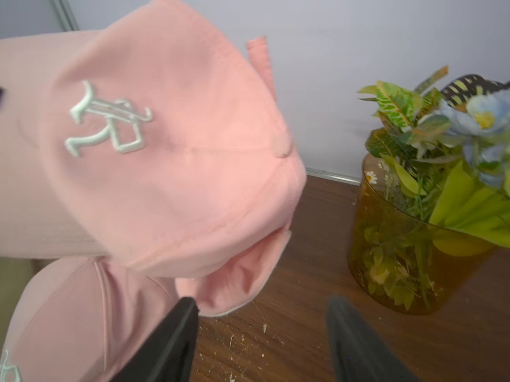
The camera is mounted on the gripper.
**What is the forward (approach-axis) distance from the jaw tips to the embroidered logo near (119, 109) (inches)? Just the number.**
2.9

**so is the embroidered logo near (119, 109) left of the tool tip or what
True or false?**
True

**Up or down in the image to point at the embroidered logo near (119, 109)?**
up

